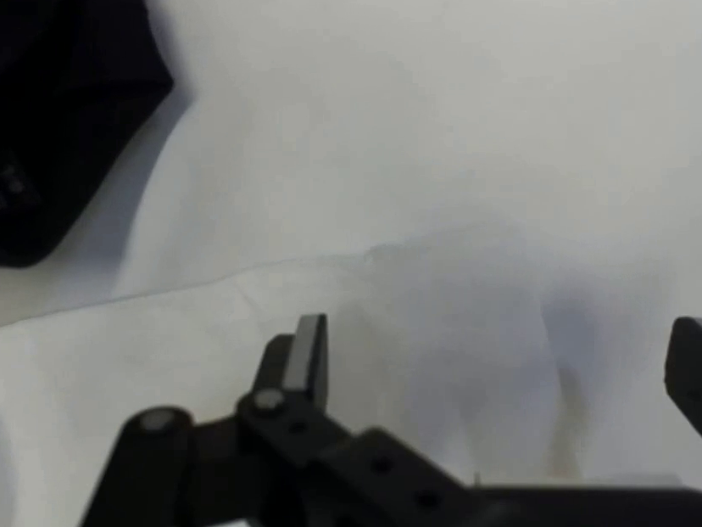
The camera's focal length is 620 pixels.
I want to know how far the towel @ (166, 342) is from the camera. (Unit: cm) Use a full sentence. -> The camera sees the towel @ (166, 342) at a depth of 20.9 cm.
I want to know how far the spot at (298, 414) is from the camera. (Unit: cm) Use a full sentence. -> The camera sees the spot at (298, 414) at a depth of 10.9 cm.
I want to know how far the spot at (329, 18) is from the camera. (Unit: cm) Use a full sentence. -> The camera sees the spot at (329, 18) at a depth of 20.8 cm.
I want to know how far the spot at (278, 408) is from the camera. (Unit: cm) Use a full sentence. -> The camera sees the spot at (278, 408) at a depth of 11.0 cm.
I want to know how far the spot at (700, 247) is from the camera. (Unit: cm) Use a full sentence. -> The camera sees the spot at (700, 247) at a depth of 17.6 cm.
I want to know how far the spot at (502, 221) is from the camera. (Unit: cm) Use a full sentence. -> The camera sees the spot at (502, 221) at a depth of 19.4 cm.
